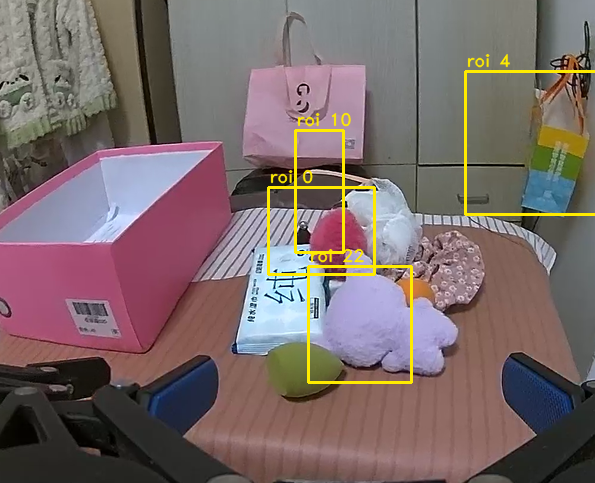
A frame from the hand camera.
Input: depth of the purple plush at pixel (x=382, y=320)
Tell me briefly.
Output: Close to 331 millimetres.
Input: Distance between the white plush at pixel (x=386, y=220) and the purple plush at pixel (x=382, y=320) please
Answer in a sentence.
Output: I'd say 128 millimetres.
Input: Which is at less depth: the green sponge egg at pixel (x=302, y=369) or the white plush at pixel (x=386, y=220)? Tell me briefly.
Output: Should be the green sponge egg.
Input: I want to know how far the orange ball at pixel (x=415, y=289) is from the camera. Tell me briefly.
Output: Somewhere near 361 millimetres.
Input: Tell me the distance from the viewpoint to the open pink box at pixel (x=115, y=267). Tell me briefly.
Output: Close to 330 millimetres.
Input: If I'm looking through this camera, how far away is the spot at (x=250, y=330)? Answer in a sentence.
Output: It's about 370 millimetres away.
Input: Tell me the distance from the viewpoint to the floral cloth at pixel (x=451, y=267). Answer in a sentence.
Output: I'd say 401 millimetres.
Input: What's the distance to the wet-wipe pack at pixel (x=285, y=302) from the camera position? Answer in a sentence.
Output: I'd estimate 389 millimetres.
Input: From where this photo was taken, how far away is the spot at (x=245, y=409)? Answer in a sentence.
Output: That's 309 millimetres.
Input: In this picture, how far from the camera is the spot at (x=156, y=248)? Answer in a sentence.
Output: That's 397 millimetres.
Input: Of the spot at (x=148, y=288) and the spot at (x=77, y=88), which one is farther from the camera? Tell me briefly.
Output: The spot at (x=77, y=88), I'd say.
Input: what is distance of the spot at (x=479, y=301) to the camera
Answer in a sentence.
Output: The spot at (x=479, y=301) sits about 406 millimetres away.
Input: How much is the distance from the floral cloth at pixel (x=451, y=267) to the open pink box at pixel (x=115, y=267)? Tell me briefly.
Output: About 298 millimetres apart.
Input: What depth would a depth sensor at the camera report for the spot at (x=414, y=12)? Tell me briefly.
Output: 1068 millimetres, roughly.
